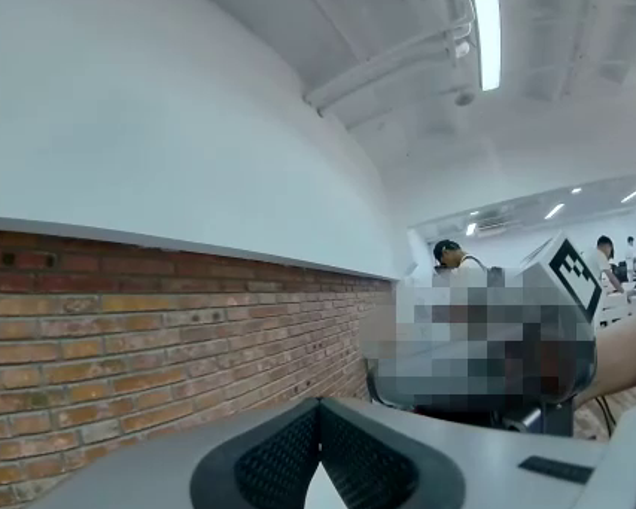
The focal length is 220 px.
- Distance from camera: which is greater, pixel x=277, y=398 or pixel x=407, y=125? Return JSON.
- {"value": "pixel x=407, y=125"}
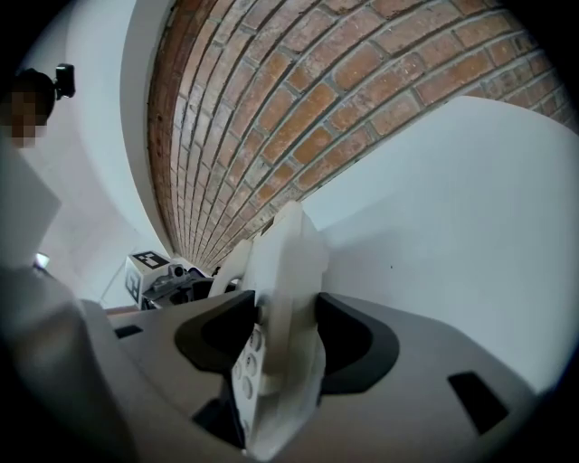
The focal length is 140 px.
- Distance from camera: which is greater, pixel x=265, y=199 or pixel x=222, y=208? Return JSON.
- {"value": "pixel x=222, y=208"}
